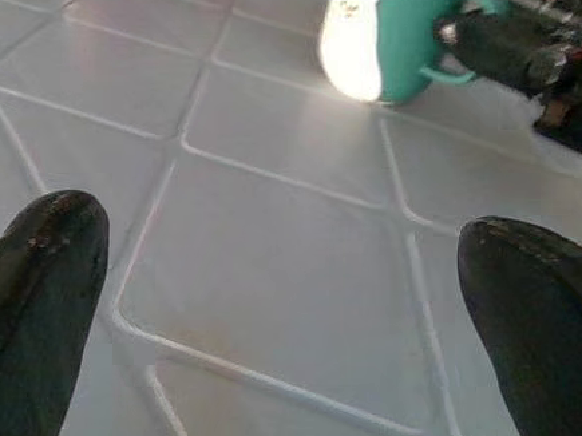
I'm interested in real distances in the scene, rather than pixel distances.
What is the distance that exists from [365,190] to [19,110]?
0.545ft

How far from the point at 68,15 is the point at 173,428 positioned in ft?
0.976

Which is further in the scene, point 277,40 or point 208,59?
point 277,40

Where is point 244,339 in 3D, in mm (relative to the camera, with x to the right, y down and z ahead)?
(-15, 37, 169)

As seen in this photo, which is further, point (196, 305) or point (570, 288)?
point (196, 305)

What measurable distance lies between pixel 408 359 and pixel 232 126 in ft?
0.486

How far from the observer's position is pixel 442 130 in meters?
0.333

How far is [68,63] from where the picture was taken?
287 millimetres

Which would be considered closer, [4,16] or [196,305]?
[196,305]

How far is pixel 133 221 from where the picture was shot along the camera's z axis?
0.199m

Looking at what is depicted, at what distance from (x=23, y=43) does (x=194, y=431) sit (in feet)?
0.828

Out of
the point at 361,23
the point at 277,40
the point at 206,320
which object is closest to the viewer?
the point at 206,320

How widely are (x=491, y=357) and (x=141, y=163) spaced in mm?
173

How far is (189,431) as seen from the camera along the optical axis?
0.141 metres

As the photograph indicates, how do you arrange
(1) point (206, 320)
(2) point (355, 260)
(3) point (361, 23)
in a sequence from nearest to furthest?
(1) point (206, 320), (2) point (355, 260), (3) point (361, 23)

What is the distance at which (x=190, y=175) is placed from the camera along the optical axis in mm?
231

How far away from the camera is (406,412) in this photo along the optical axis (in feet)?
0.536

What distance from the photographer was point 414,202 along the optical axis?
0.260m

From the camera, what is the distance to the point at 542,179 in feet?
1.035

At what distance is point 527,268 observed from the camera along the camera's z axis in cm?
8.4

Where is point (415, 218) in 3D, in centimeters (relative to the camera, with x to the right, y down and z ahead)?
(5.5, 0.0, 24.9)

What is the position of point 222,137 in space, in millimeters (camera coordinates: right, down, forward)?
(-34, -40, 263)

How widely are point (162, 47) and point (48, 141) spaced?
133 mm
